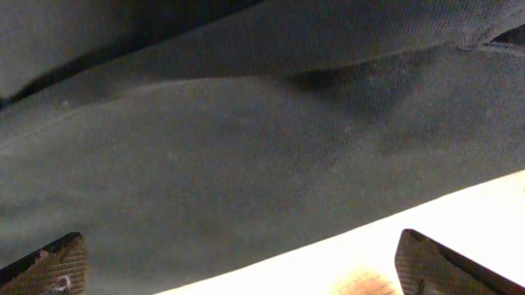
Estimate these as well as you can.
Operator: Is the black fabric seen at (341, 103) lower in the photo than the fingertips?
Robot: no
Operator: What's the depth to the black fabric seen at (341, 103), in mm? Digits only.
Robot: 135
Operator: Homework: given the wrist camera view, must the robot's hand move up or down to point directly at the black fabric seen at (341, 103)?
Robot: up
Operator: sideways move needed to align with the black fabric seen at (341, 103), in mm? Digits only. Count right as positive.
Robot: +44
